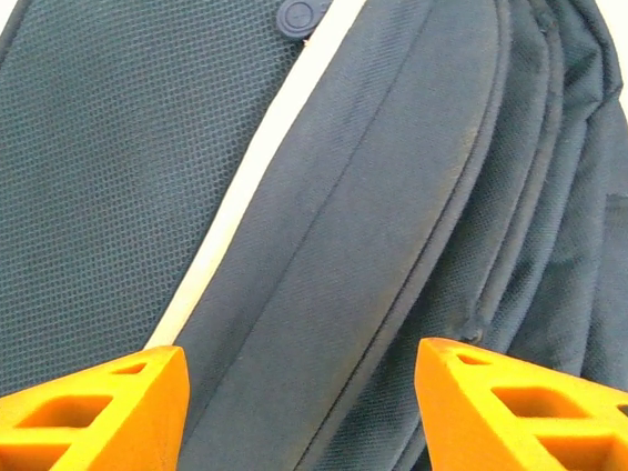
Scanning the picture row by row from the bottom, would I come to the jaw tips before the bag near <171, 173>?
yes
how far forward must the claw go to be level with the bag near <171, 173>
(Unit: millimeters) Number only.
40
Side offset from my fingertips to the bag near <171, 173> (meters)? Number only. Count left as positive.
0.034
